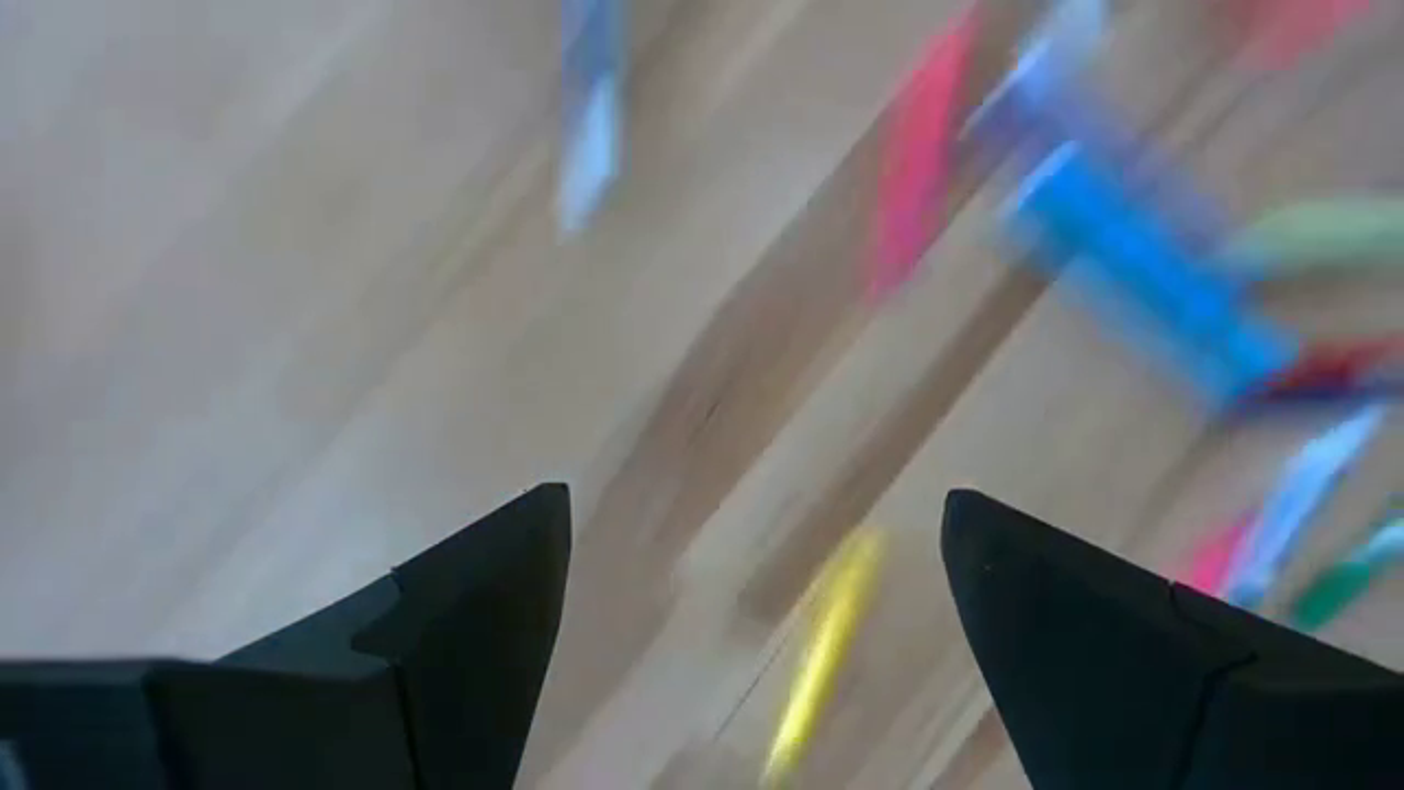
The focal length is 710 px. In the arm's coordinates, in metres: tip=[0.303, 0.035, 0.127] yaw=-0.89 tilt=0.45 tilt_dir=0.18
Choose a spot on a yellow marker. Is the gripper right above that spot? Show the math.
Yellow marker: pixel (845, 580)
Going straight down, the gripper lands at: (653, 475)
Gap right in the image ≈ 0.066 m
Gap up in the image ≈ -0.036 m
Image right, in the arm's axes = (cos(yaw), sin(yaw)) = (cos(-0.89), sin(-0.89)) = (0.629, -0.777)
Image up, in the arm's axes = (-sin(yaw), cos(yaw)) = (0.777, 0.629)
Move = gap right · image right + gap up · image up = 0.066 · (0.629, -0.777) + (-0.036) · (0.777, 0.629) = (0.014, -0.074) m
Target = tip + move = (0.303, 0.035) + (0.014, -0.074) = (0.317, -0.039) m
Length of the move = √(0.014² + (-0.074)²) = 0.075 m
Lined up (within 0.02 m)? 0.075 ≥ 0.02, so no
